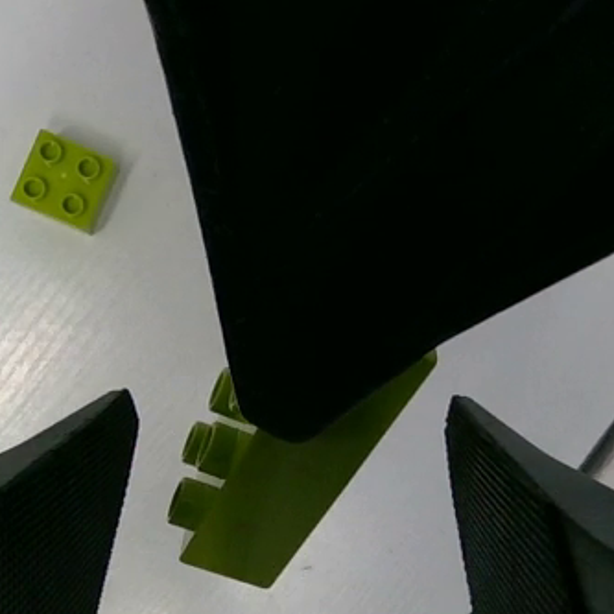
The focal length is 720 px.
Project the fingertip-to-small lime brick at (65,179) vector onto the approach axis: how long is it?

0.144 m

The small lime brick at (65,179) right of the gripper? Return a boolean.

false

